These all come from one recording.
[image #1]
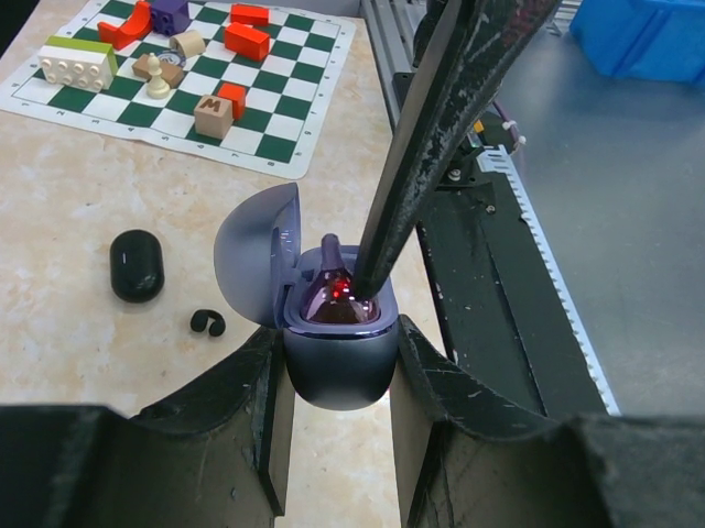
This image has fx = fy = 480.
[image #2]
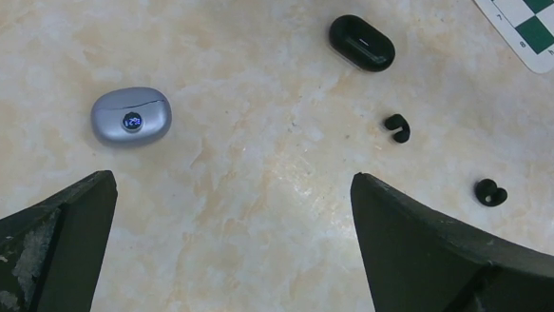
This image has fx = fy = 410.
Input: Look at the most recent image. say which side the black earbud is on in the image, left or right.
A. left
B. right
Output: B
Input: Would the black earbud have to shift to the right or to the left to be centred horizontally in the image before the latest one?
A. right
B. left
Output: A
